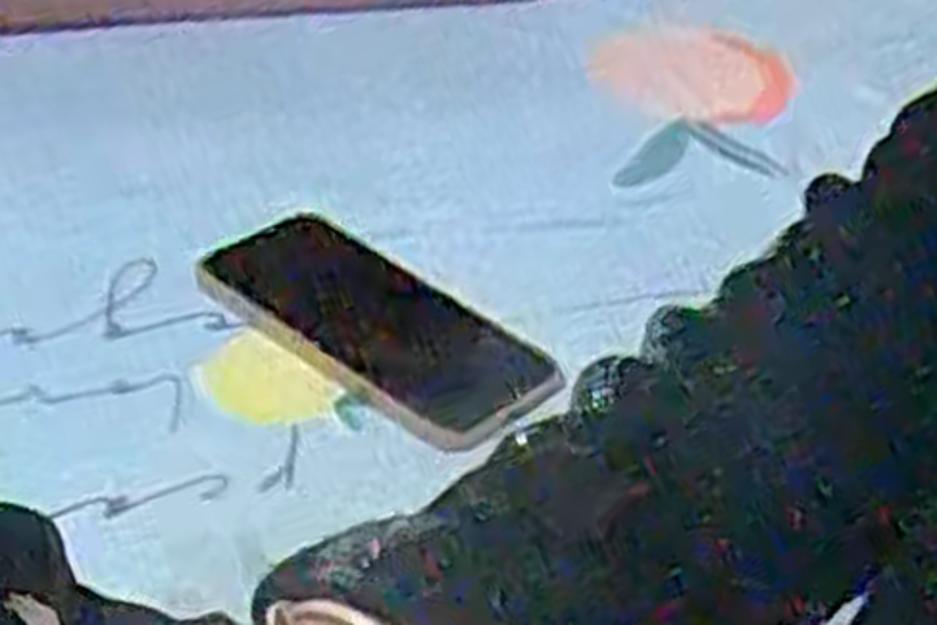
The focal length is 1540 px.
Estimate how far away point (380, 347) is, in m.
0.681
